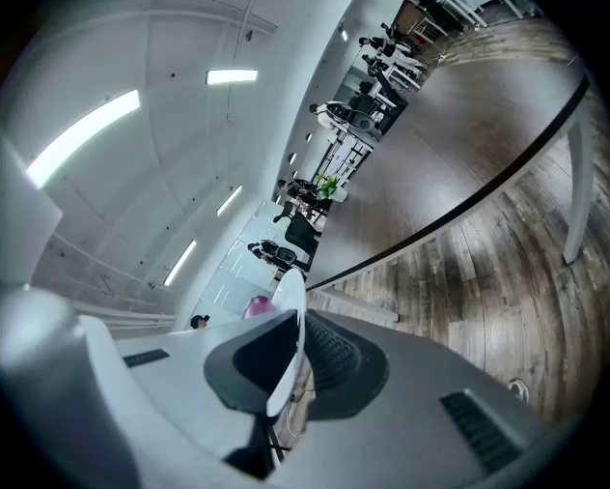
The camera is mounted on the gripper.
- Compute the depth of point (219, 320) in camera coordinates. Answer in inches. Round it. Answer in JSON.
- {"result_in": 143}
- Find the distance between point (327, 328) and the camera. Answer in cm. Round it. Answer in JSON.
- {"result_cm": 8}
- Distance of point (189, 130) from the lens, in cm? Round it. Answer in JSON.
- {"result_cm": 214}
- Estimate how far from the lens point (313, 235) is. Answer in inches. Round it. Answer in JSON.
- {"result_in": 80}
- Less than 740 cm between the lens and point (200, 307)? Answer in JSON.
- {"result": true}
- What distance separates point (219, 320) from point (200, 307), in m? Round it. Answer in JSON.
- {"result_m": 0.69}
